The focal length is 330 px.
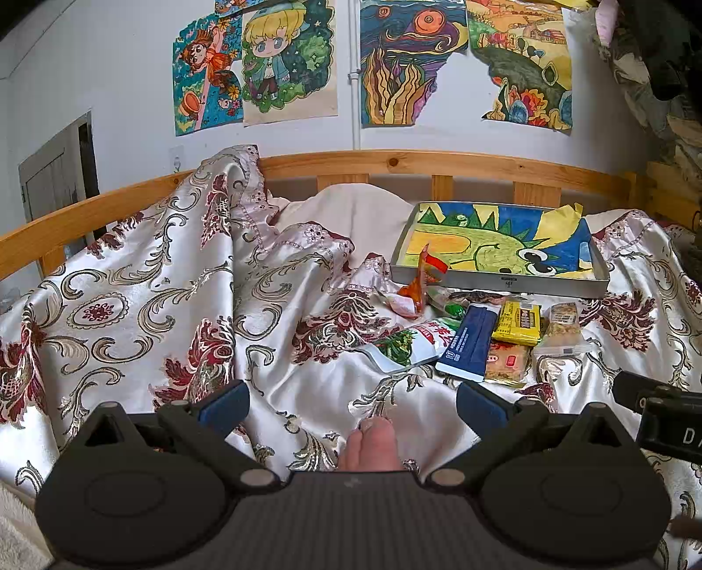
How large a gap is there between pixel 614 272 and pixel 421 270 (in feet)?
1.152

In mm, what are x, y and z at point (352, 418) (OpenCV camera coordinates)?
(-1, 93, 253)

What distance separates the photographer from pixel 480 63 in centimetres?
55.6

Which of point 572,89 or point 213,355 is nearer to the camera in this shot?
point 213,355

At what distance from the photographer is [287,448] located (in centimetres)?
22.6

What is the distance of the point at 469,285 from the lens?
467 millimetres

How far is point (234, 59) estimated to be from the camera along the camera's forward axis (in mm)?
646

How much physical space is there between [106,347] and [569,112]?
0.970 m

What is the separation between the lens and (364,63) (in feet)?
2.007

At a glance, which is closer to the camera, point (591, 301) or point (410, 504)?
point (410, 504)

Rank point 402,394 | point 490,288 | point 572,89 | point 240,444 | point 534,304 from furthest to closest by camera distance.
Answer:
point 572,89
point 490,288
point 534,304
point 402,394
point 240,444

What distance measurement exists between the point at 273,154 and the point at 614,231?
31.68 inches

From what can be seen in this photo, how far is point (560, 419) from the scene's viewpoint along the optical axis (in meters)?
0.081

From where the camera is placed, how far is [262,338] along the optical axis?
340 mm

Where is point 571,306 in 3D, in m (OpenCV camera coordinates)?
(0.273, 0.002, 0.342)

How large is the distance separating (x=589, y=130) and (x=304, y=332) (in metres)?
0.808

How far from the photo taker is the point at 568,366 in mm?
266

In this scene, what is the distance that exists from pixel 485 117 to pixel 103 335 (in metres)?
0.818

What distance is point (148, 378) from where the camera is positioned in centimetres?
25.8

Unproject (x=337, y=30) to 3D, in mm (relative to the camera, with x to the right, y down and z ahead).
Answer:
(-39, -662, 578)

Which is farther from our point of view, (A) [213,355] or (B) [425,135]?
(B) [425,135]

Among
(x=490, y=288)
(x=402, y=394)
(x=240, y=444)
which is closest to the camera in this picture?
(x=240, y=444)

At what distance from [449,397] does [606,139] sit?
31.61 inches
